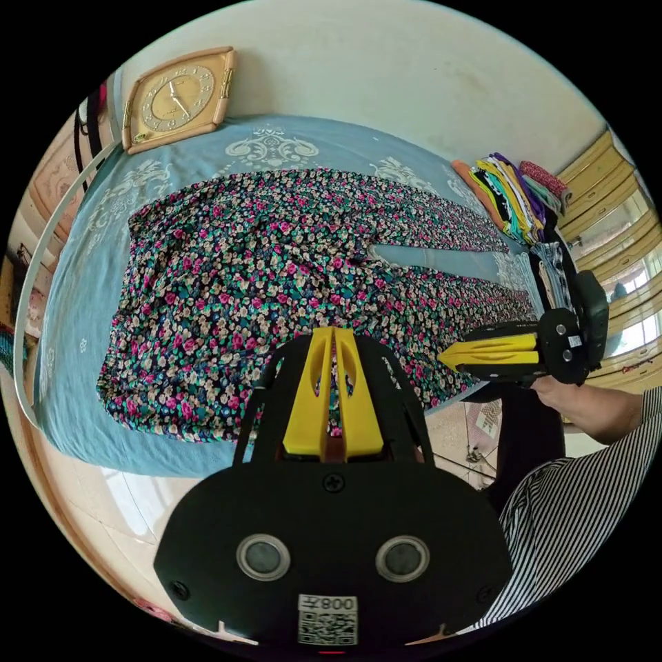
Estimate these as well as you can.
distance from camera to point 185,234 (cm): 23.0
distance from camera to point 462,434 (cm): 93.7
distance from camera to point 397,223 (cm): 38.0
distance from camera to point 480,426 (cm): 99.1
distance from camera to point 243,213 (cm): 28.4
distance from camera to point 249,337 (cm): 24.3
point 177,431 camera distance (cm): 16.9
